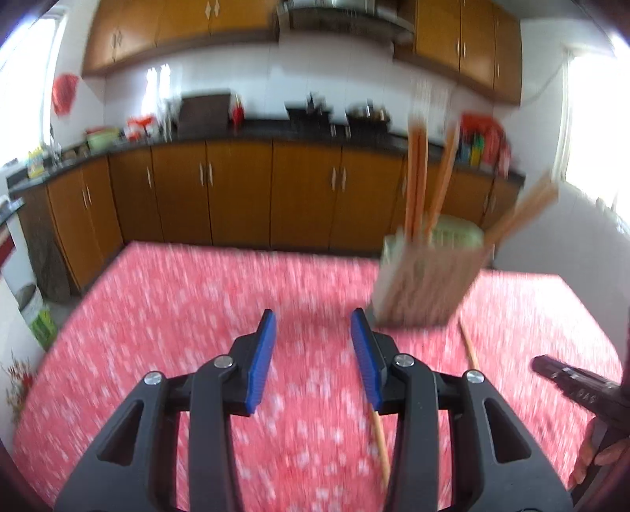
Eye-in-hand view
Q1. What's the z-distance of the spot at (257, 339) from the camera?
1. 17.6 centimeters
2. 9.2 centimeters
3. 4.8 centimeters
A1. 2

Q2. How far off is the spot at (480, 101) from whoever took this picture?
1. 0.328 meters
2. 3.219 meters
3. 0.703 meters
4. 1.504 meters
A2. 4

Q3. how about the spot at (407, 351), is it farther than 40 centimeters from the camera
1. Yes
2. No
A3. 2

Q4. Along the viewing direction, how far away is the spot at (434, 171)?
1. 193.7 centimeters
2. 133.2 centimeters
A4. 2

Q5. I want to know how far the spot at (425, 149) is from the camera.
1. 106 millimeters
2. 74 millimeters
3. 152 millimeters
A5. 3

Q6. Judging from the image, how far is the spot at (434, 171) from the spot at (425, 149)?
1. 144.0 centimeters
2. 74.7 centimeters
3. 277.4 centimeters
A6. 1

